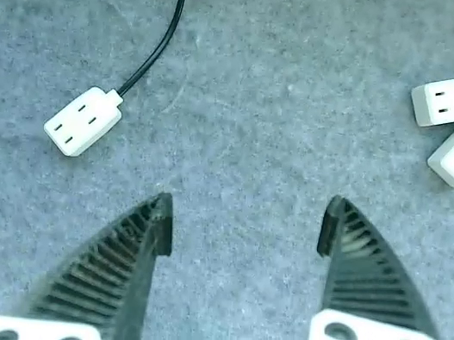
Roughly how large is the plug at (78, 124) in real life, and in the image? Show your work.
Actual size ≈ 5.7 cm
Opposite edges: (55, 144), (117, 93)
Apparent size = √((117 − 55)² + (144 − 93)²) = 80 px
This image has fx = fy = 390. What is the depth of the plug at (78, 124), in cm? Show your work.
Depth = focal length × actual size / apparent size = 390 × 5.7 / 80 = 27.8 cm
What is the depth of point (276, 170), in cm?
29.4
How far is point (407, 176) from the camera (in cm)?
29.2
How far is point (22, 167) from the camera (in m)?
0.30
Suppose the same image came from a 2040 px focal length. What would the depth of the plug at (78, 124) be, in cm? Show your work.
Depth = focal length × actual size / apparent size = 2040 × 5.7 / 80 = 145.3 cm
